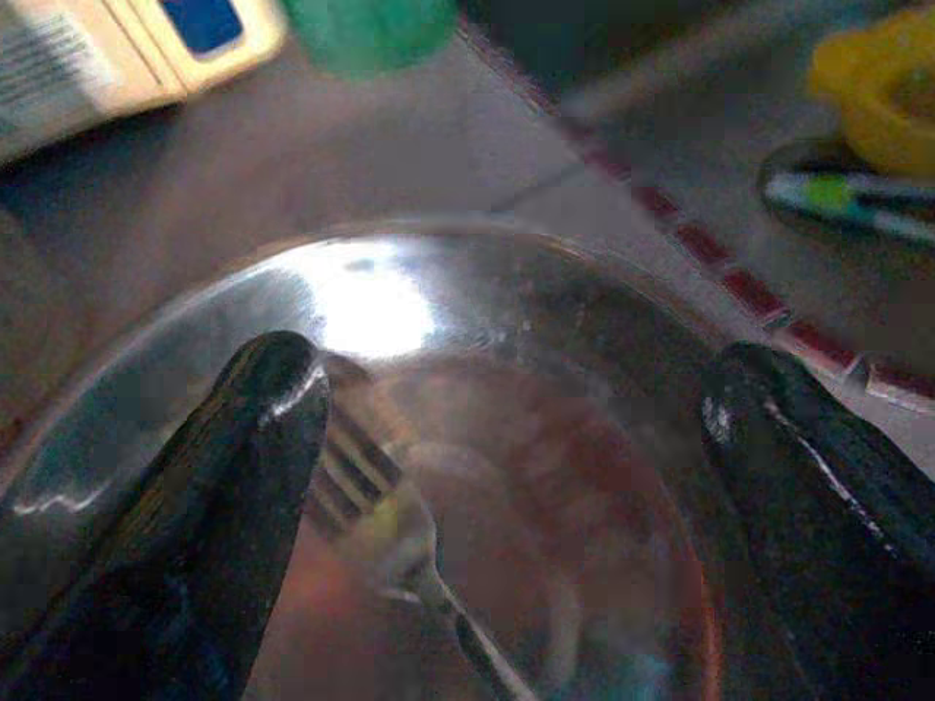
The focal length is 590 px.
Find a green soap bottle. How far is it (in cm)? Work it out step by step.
Location: (352, 37)
Edges: (300, 38), (447, 38)
Span in pixels = 447 - 300 = 147 px
True span ≈ 5.5 cm
Distance = focal length · true span / span in pixels = 590 · 5.5 / 147 = 22.1 cm
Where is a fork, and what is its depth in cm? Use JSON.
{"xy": [365, 507], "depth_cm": 14.3}
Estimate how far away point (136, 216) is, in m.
0.203
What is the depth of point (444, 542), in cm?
13.7
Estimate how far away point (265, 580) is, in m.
0.076
